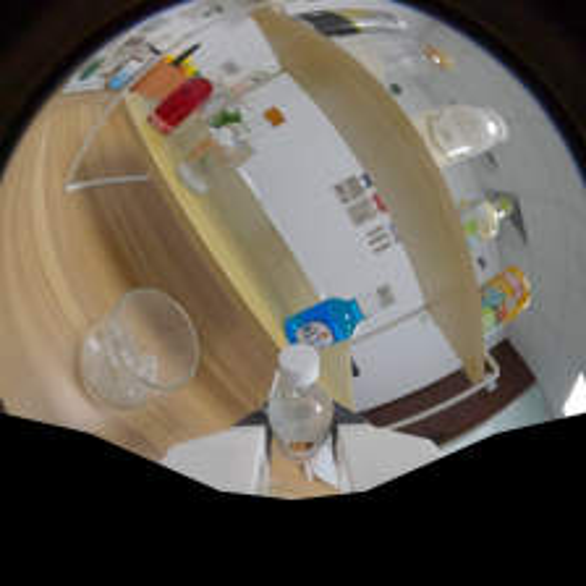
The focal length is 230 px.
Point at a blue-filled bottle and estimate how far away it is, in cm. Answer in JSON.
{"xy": [333, 320], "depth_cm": 18.6}
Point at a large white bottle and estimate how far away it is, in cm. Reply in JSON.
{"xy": [299, 412], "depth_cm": 9.1}
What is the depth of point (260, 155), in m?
1.70
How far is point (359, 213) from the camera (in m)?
1.80
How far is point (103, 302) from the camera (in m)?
0.19
